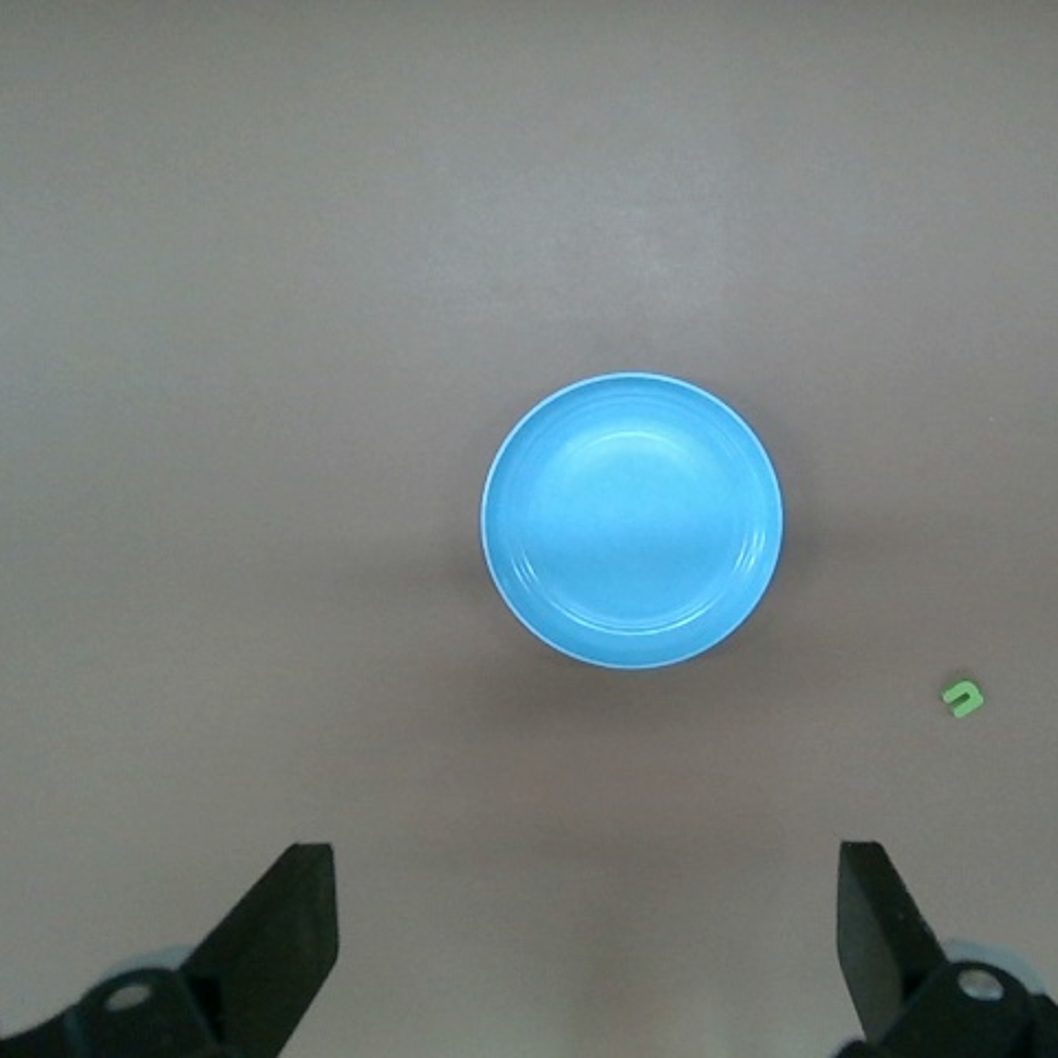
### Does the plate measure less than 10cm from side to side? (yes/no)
no

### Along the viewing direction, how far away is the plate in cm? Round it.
58

